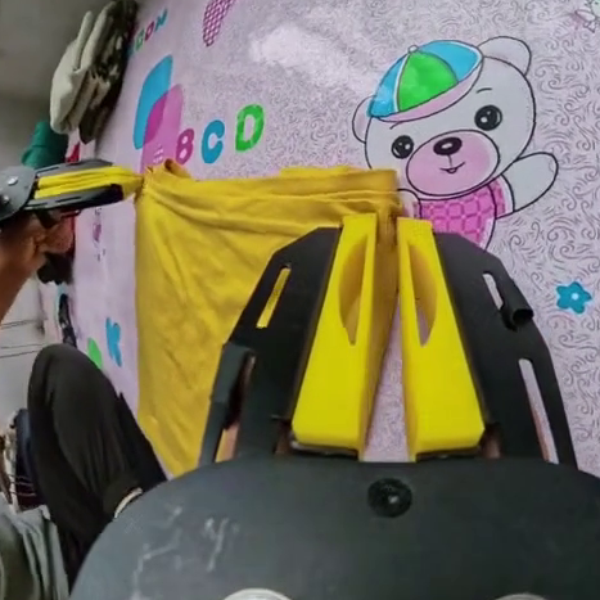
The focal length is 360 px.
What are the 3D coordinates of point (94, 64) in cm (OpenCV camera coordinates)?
(-43.9, -42.0, 57.0)

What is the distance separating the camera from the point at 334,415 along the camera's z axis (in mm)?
68

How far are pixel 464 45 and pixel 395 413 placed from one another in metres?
0.215

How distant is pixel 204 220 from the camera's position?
312 mm

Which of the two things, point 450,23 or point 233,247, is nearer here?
point 450,23

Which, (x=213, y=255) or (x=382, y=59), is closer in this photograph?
(x=382, y=59)

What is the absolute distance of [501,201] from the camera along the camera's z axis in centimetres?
14.7

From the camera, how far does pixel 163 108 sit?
0.434m

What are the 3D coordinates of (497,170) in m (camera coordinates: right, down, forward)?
(0.094, -0.060, 0.146)

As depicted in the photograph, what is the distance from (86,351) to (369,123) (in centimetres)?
87.8

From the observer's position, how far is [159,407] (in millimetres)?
434

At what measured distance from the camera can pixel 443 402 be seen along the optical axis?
0.216 feet

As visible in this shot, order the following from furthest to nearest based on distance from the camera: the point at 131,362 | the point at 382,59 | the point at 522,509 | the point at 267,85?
1. the point at 131,362
2. the point at 267,85
3. the point at 382,59
4. the point at 522,509

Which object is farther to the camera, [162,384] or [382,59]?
[162,384]

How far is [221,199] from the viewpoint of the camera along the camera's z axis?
292 millimetres

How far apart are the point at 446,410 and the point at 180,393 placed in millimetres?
364

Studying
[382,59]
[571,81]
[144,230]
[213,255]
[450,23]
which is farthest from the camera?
[144,230]

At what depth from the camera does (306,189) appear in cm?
23.2

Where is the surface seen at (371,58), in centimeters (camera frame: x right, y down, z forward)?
(4.0, -15.2, 19.2)

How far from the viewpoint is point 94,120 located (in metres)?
0.672

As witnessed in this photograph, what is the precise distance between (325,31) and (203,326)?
0.268 meters

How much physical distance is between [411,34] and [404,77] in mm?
30

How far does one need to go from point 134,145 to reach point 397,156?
0.491m
